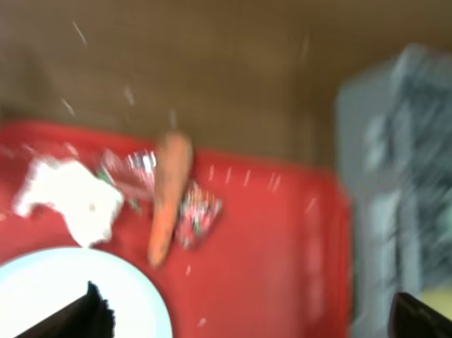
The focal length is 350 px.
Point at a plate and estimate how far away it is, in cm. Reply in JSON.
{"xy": [37, 283], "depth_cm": 30.7}
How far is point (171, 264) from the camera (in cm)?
36.5
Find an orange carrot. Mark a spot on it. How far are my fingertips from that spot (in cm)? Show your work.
Where the fingertips would meet: at (248, 310), depth ≈ 9.5 cm
Orange carrot: at (175, 148), depth ≈ 33.9 cm
Ahead = object depth − fingertip depth = 33.9 − 9.5 = 24.4 cm
Right of the fingertips ≈ -7.3 cm
Down from the fingertips ≈ -6.9 cm
Distance = √(ahead² + right² + down²) = √(24.4² + (-7.3)² + (-6.9)²) = 26.4 cm
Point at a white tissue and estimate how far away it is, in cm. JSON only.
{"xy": [63, 186], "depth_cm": 30.5}
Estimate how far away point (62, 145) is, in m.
0.335
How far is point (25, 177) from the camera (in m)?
0.320
